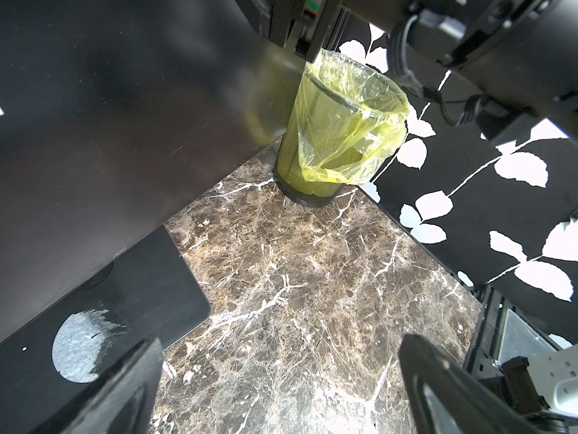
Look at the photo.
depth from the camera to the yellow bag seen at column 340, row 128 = 0.432 meters
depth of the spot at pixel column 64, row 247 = 0.175 meters
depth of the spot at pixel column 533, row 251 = 0.594 meters
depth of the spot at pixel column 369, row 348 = 0.462 meters
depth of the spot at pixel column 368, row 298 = 0.525 meters
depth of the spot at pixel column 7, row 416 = 0.255 meters
